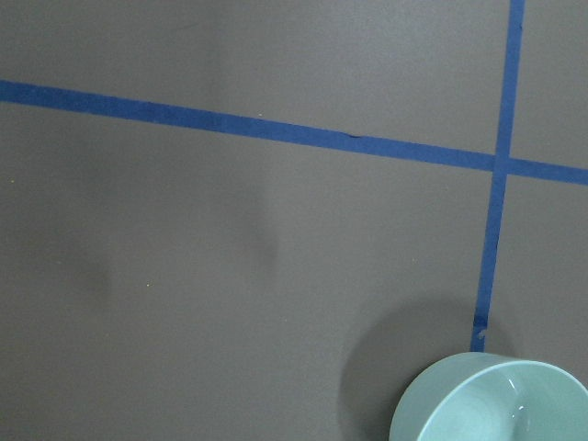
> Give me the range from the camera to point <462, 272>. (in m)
0.258
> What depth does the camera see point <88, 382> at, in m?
0.221
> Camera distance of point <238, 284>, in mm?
232
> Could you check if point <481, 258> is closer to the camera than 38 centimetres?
yes
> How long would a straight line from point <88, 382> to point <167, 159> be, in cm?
12.3
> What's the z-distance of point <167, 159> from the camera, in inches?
8.7
